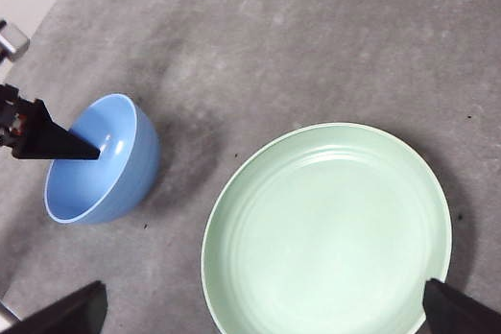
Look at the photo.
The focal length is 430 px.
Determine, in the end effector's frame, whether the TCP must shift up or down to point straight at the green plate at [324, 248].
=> In the gripper frame, the vertical direction toward the green plate at [324, 248] is down.
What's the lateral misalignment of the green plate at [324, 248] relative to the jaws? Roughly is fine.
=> 5 cm to the right to line up with the green plate.
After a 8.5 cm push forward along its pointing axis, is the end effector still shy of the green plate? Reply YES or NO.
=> YES
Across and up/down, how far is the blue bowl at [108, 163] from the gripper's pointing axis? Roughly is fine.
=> To center the blue bowl at [108, 163] on the tool axis, the gripper moves 17 cm to the left and 8 cm down.
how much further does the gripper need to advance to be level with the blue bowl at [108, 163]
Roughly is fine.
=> Around 36 cm forward.
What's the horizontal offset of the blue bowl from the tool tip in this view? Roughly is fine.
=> About 17 cm to the left.
